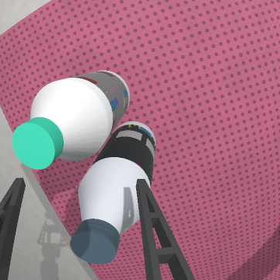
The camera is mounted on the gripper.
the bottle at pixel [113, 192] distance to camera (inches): 6.2
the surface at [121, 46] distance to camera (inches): 10.4
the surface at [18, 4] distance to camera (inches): 36.8
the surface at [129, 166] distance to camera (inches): 7.1
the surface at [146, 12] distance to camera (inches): 9.7
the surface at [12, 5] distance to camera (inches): 36.9
